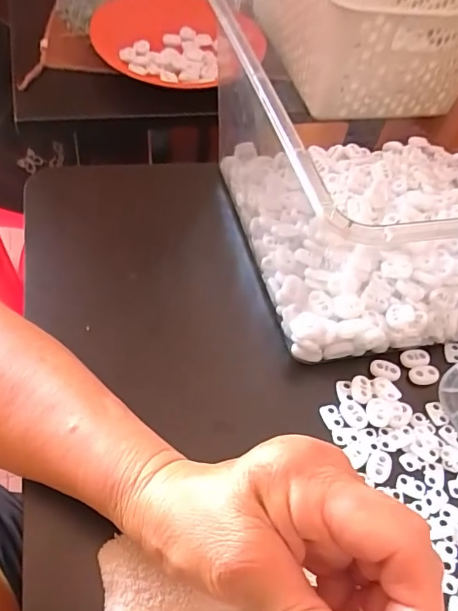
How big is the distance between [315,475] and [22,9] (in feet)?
2.44

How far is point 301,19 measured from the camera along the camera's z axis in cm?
59.9

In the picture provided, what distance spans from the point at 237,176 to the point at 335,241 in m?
0.13

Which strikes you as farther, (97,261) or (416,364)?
(97,261)

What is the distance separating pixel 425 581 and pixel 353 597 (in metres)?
0.05

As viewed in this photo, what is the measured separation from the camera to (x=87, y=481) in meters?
0.21

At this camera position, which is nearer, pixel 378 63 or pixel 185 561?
pixel 185 561

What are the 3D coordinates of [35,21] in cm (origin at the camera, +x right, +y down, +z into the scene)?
(-24.6, -34.7, 67.1)

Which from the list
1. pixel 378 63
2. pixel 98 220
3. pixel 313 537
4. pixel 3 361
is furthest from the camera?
pixel 378 63

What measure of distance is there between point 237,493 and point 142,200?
345mm

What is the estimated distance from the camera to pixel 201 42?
62.0 centimetres

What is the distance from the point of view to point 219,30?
619 millimetres

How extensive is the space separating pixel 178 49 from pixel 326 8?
0.17m

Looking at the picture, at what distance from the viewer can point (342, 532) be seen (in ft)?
0.51

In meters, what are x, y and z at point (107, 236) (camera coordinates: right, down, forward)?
(-0.115, -0.060, 0.465)

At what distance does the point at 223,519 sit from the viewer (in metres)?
0.17

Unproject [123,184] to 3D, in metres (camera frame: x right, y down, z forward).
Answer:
(-0.098, -0.106, 0.467)

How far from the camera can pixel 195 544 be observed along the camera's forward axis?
0.17 m

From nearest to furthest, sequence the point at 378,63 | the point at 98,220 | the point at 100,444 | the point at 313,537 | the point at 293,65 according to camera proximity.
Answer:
the point at 313,537 → the point at 100,444 → the point at 98,220 → the point at 378,63 → the point at 293,65

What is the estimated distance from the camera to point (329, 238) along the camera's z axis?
398 millimetres

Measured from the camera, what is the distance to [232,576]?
0.511 ft

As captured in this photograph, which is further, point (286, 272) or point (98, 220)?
point (98, 220)

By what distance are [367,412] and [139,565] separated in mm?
189
